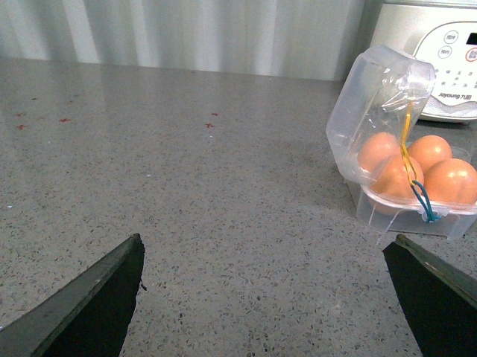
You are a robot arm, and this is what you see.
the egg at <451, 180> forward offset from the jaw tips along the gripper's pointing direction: 12.7cm
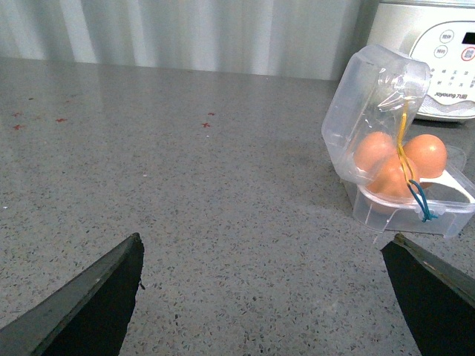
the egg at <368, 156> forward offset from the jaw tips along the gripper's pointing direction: 15.0cm
